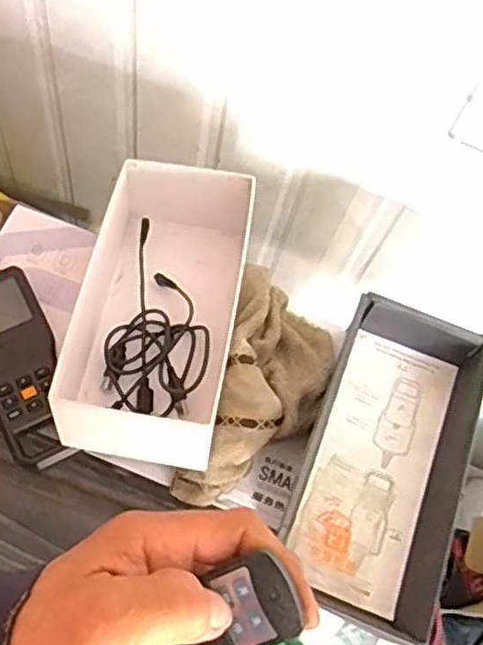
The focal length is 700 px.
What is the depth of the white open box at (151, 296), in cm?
60.3
